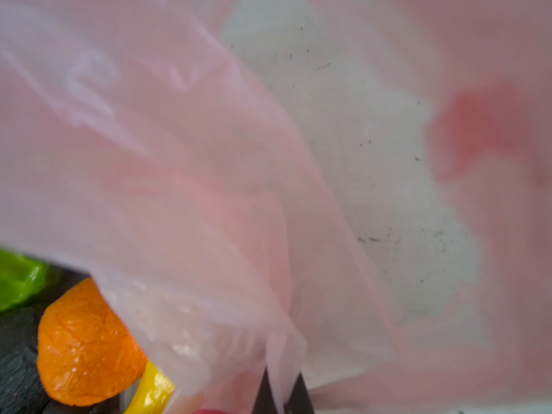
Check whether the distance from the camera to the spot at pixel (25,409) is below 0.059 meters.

No.

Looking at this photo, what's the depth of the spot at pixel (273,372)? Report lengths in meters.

Approximately 0.079 meters.

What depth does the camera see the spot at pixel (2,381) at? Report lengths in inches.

Approximately 5.1 inches.

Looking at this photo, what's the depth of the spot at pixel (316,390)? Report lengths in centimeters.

Approximately 11.9 centimeters.

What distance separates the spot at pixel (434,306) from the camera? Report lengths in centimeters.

Approximately 11.0 centimeters.

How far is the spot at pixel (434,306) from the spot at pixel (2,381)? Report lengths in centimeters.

Approximately 21.8 centimeters.

